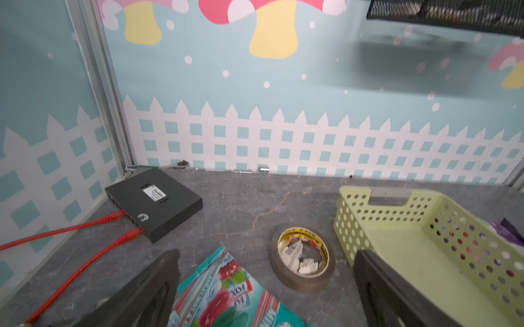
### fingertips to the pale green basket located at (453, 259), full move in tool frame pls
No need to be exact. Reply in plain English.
Go 13 inches right, 8 inches down and 6 inches forward.

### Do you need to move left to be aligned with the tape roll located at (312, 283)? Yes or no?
No

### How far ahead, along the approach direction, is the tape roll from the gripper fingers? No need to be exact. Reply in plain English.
3 inches.

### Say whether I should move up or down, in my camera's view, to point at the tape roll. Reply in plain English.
Down in the wrist-cam view.

